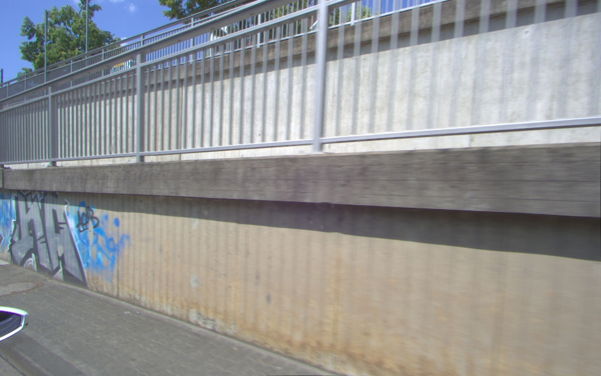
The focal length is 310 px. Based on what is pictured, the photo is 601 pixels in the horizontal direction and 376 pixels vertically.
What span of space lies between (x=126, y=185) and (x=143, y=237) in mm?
592

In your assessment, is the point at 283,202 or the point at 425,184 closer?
the point at 425,184

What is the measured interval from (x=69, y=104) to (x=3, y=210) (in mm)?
3173

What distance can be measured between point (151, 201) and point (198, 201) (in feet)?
2.50

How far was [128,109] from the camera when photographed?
3.79 meters

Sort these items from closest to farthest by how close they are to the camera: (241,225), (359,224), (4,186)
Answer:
(359,224)
(241,225)
(4,186)

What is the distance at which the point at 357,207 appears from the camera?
2.07 meters

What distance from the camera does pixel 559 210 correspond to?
1.50 metres

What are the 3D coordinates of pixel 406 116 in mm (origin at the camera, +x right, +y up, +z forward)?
(1879, 1320, 5456)

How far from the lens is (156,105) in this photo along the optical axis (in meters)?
3.45

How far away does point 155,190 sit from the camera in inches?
126

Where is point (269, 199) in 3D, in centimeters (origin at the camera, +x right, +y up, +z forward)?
(-25, -4, 243)

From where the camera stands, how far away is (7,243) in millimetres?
5967

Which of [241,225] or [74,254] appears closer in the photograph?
[241,225]

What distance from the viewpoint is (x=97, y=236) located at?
160 inches

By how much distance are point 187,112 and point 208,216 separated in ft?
3.55

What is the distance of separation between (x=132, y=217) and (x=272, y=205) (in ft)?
6.78

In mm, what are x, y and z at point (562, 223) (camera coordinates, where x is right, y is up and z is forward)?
(1337, -148, 1574)

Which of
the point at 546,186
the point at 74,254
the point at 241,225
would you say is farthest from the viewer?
the point at 74,254

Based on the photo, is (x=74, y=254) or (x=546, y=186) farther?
(x=74, y=254)

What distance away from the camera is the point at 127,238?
3.69 m

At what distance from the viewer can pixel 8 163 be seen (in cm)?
609

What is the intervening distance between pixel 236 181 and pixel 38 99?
488cm
